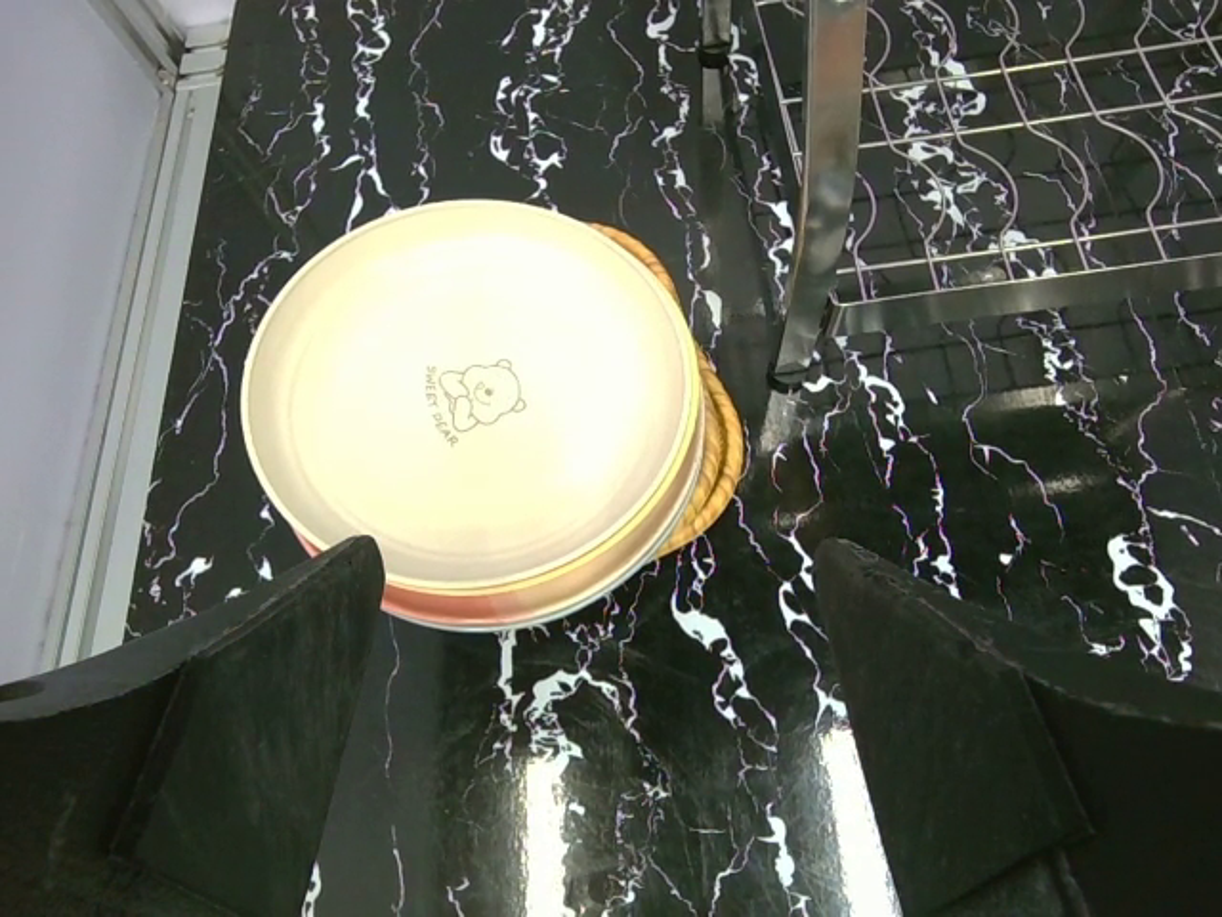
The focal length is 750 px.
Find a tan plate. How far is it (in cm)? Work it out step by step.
Location: (472, 371)
Endpoints: (260, 477), (676, 313)
Size in the image = √((676 - 260)² + (477 - 313)²) = 447 px
True size ≈ 19.6 cm
Depth = focal length · true size / size in the image = 750 · 19.6 / 447 = 32.9 cm
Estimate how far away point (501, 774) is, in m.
0.362
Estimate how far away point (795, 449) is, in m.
0.407
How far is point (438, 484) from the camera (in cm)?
33.6
